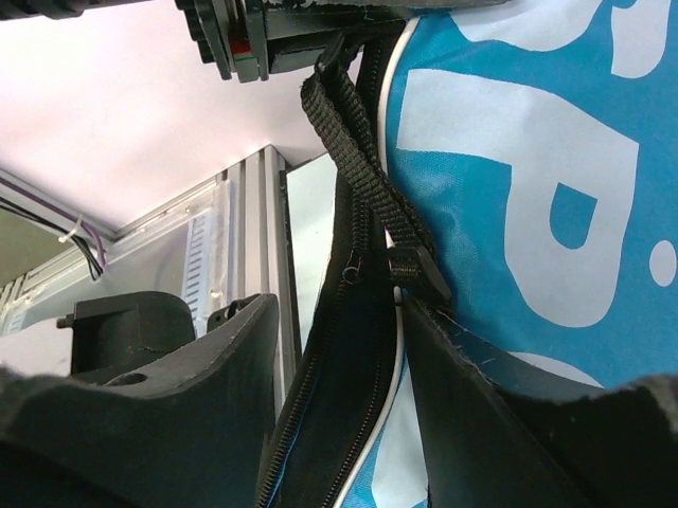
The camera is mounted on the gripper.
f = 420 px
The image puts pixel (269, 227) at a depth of 44.5 cm.
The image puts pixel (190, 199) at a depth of 54.9 cm.
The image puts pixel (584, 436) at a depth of 4.3 cm.
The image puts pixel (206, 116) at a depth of 47.5 cm.
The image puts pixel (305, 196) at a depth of 44.1 cm.
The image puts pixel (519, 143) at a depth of 13.0 cm.
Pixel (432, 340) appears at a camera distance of 10.1 cm.
